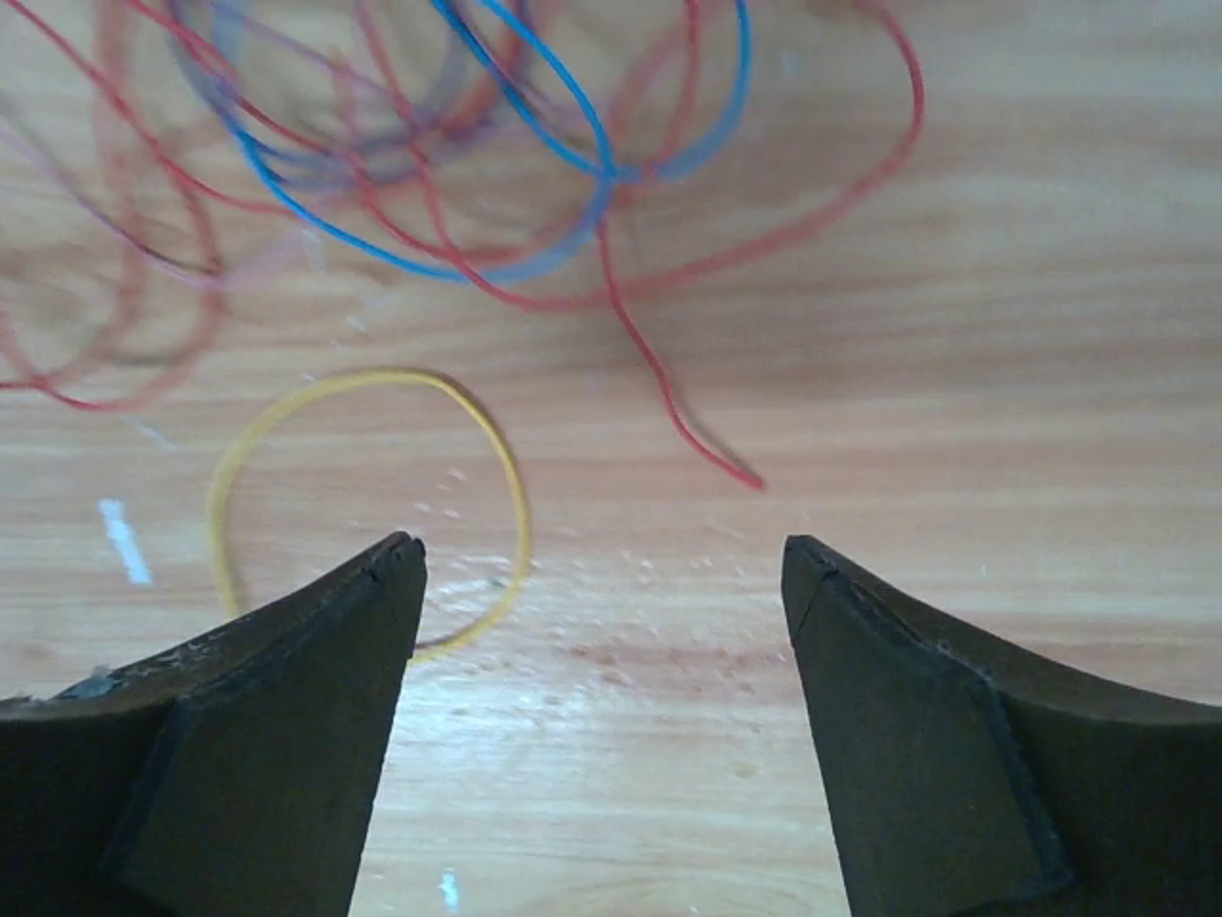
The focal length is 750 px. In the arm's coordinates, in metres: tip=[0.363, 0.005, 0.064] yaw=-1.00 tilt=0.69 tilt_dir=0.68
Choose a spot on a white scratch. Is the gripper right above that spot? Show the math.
White scratch: pixel (121, 533)
Where the gripper would land: (598, 493)
Offset right in the picture ≈ -0.138 m
Offset up in the picture ≈ -0.015 m
Picture right, in the arm's axes = (cos(yaw), sin(yaw)) = (cos(-1.00), sin(-1.00)) = (0.540, -0.841)
Picture up, in the arm's axes = (-sin(yaw), cos(yaw)) = (0.841, 0.540)
Move = offset right * picture right + offset up * picture up = -0.138 * (0.540, -0.841) + (-0.015) * (0.841, 0.540) = (-0.087, 0.108) m
New position = tip + move = (0.363, 0.005) + (-0.087, 0.108) = (0.276, 0.113) m
Distance to move = sqrt((-0.087)^2 + 0.108^2) = 0.139 m
Lined up (within 0.02 m)? 0.139 >= 0.02, so no
